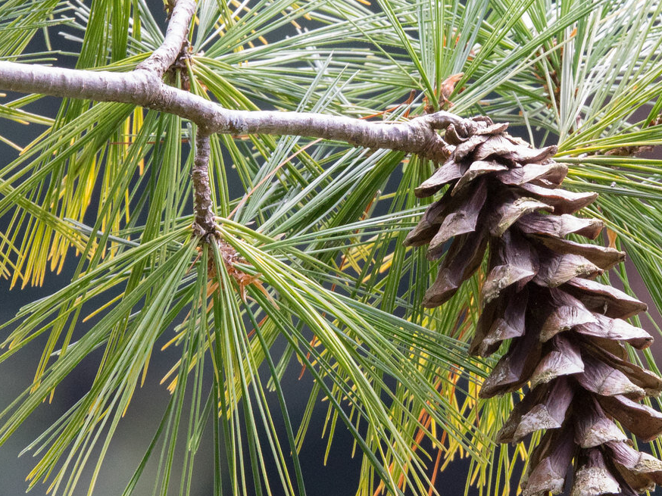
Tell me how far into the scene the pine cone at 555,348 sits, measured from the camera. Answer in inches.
It's about 13.8 in away.
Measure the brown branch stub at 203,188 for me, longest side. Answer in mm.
My estimate is 34 mm.
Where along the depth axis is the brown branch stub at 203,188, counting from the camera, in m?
The camera is 0.384 m from the brown branch stub at 203,188.
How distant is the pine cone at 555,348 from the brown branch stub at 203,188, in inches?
About 4.5 in apart.
